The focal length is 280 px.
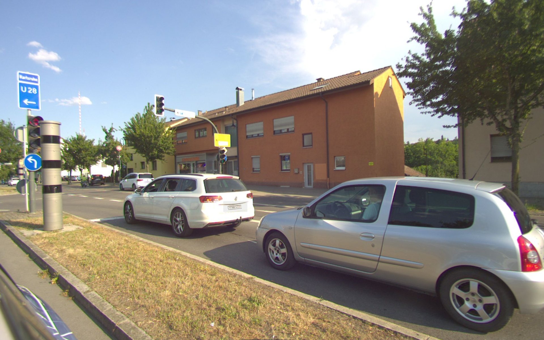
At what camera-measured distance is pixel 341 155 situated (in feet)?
66.3

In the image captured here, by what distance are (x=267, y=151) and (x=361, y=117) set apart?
29.0ft

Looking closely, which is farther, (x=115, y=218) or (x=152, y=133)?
(x=152, y=133)

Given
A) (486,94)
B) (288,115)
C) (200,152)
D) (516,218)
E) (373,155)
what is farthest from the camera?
(200,152)

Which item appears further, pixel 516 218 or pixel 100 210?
pixel 100 210

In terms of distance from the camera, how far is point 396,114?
2164 centimetres

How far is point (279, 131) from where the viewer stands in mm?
24183

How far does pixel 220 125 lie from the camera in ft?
95.5

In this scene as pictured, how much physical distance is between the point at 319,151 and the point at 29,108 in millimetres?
16843

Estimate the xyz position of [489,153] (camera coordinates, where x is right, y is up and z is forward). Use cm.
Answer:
(1107, 75, 1414)

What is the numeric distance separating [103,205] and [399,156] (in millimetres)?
20075

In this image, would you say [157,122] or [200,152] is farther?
[200,152]

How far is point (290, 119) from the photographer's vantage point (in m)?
23.3

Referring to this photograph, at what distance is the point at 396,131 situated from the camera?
21489 millimetres

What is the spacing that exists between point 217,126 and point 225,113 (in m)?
1.72

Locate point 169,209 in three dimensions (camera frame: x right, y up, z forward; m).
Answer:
(-2.34, -0.93, 6.71)

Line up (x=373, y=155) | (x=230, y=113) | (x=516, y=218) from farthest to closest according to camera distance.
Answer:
1. (x=230, y=113)
2. (x=373, y=155)
3. (x=516, y=218)

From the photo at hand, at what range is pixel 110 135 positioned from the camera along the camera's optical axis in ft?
123

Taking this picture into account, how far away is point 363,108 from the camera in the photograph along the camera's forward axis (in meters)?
19.1

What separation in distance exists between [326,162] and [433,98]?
9.63 metres

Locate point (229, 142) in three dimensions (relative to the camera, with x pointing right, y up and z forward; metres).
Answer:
(-3.10, 2.12, 23.16)

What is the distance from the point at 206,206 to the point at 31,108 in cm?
874

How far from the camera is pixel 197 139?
32.1m
